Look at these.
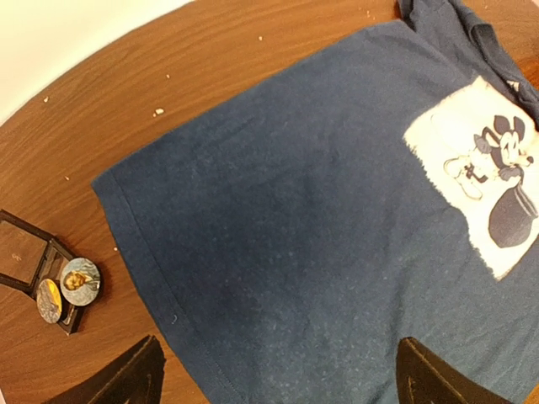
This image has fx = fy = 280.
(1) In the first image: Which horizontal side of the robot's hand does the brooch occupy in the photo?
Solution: left
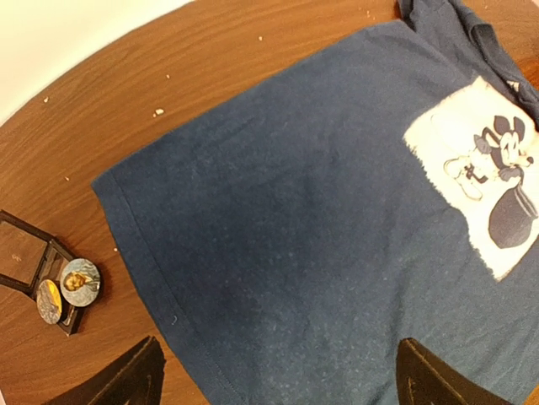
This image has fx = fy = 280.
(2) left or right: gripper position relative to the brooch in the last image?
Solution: right
